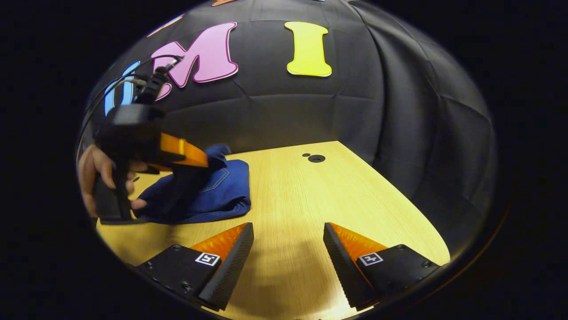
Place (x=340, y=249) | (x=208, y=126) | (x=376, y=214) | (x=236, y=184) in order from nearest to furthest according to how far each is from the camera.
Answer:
(x=340, y=249), (x=376, y=214), (x=236, y=184), (x=208, y=126)

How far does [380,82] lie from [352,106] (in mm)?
205

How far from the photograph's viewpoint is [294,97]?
420mm

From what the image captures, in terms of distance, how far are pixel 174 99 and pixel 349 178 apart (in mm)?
616

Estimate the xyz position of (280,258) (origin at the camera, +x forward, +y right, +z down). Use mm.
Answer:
(159, -7, 151)

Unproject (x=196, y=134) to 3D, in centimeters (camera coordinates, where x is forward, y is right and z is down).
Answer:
(44.2, -32.8, -12.4)

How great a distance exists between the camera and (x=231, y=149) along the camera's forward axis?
0.518 m

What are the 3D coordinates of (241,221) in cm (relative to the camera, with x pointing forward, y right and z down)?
(23.2, -7.9, 11.9)

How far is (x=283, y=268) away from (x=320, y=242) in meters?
0.070

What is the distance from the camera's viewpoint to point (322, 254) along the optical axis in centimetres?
15.5

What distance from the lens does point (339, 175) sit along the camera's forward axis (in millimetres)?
331

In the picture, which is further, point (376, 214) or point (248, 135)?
point (248, 135)

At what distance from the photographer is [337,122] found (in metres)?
0.492

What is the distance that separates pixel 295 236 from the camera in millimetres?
194

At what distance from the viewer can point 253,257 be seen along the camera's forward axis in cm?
16.1

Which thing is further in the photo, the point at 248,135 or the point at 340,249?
the point at 248,135

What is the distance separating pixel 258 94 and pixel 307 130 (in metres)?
0.228

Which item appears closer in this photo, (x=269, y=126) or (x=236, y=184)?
(x=236, y=184)

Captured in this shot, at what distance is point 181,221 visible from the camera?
0.701ft

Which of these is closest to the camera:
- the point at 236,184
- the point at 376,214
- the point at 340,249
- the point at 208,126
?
the point at 340,249

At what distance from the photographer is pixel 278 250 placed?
0.171 metres

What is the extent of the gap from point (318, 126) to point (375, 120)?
269 mm

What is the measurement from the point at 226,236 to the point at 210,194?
7.06 inches
